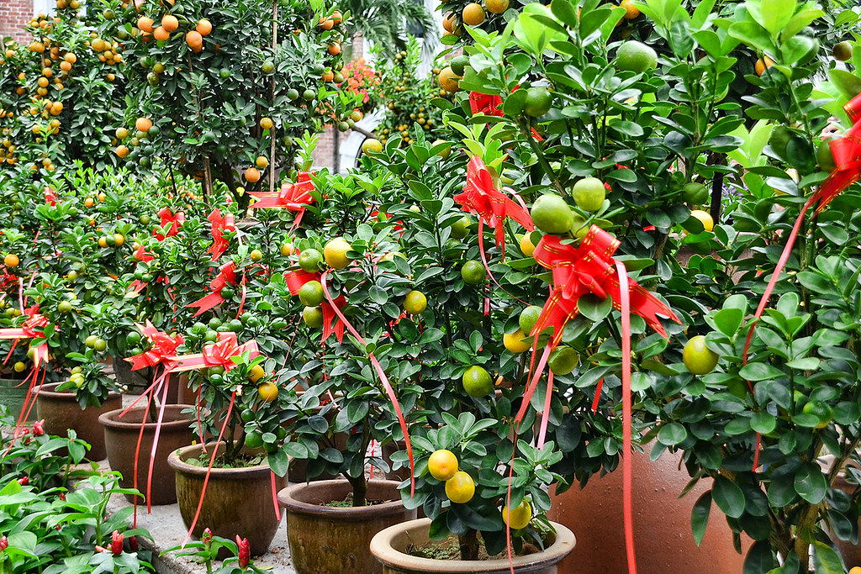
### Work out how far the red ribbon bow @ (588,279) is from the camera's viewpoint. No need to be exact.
4 ft

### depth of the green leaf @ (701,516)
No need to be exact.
4 ft

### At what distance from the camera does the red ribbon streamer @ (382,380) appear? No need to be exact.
5 ft

